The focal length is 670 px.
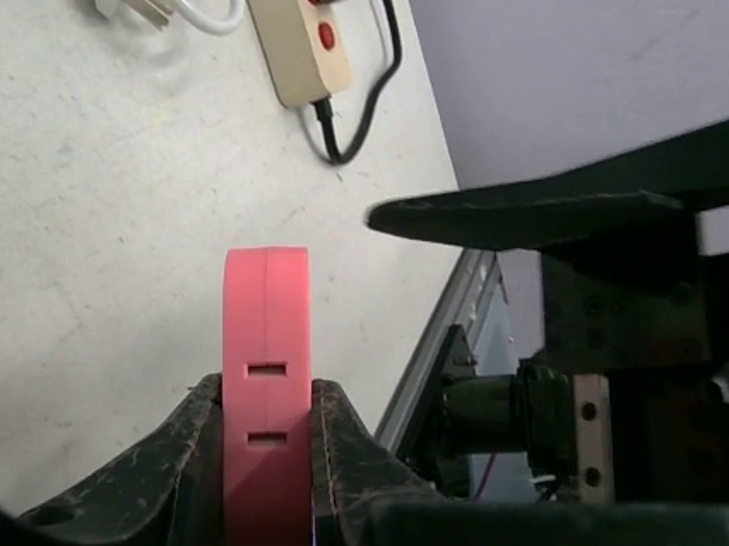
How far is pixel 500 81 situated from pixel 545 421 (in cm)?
36.7

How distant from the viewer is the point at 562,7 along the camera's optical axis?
0.662 metres

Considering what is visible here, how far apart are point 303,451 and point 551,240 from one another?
123 millimetres

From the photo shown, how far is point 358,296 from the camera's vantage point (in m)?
0.447

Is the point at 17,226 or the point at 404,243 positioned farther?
the point at 404,243

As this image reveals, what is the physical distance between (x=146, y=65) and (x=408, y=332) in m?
0.299

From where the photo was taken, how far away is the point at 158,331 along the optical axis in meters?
0.263

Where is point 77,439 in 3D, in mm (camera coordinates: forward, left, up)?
(217, 97, -56)

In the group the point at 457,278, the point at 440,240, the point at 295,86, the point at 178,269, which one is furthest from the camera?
the point at 457,278

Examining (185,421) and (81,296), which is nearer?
(185,421)

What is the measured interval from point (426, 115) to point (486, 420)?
0.961 feet

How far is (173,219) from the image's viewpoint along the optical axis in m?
0.284

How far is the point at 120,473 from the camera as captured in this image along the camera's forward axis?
8.4 centimetres

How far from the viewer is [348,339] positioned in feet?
1.388

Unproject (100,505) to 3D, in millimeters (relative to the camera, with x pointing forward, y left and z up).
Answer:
(74, 31, -27)

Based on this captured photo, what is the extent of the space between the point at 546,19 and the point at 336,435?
648 millimetres

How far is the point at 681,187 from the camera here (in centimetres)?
16.9

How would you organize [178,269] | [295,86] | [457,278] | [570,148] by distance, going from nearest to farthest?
[178,269], [295,86], [457,278], [570,148]

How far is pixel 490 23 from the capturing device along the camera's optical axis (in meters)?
0.682

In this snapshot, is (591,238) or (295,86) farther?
(295,86)

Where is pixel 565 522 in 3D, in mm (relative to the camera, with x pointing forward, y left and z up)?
(34, -10, -13)

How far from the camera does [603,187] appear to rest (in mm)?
173

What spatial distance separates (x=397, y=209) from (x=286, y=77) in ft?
0.768
